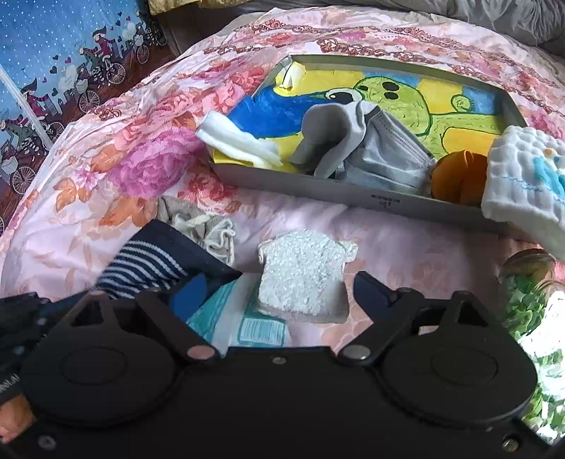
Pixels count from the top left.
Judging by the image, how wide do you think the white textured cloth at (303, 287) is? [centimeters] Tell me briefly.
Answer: A gripper closing on the white textured cloth at (303, 287) needs an opening of about 4.2cm.
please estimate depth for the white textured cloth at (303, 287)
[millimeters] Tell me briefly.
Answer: The depth of the white textured cloth at (303, 287) is 132mm.
